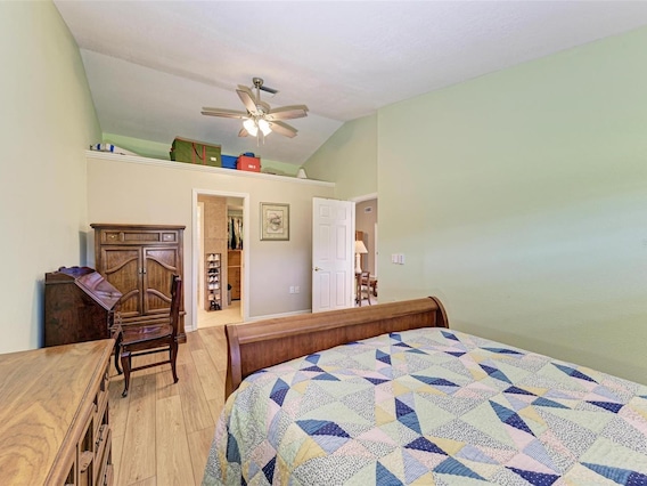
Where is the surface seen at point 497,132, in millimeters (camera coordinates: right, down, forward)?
(1521, -963, 2608)

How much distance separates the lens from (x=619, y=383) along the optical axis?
4.15 feet

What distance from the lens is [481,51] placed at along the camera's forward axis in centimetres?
235

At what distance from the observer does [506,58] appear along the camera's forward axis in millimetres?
2413

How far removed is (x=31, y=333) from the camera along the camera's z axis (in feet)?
5.34

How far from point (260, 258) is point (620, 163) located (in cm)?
405

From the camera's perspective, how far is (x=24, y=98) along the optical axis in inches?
62.6

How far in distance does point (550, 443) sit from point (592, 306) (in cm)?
176

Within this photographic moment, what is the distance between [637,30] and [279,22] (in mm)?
2358

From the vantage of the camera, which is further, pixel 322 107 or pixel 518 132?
pixel 322 107

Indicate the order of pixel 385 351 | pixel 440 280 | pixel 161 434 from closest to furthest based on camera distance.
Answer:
pixel 385 351, pixel 161 434, pixel 440 280

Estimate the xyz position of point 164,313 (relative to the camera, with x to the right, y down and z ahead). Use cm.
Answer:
(-178, 78, 327)

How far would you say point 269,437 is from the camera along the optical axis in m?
1.02

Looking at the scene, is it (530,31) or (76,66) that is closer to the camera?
(530,31)

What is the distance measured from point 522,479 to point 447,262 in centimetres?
237

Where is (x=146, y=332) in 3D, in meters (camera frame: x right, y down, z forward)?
(-1.59, 0.80, 2.63)

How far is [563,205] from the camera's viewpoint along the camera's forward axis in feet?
7.39

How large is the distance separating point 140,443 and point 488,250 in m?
2.99

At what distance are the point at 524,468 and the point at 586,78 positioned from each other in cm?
260

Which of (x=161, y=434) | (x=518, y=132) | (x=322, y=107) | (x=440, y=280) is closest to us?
(x=161, y=434)

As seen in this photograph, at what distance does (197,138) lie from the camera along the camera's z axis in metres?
4.52

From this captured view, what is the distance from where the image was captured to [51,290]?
174 centimetres

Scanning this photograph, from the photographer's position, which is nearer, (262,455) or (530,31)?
(262,455)
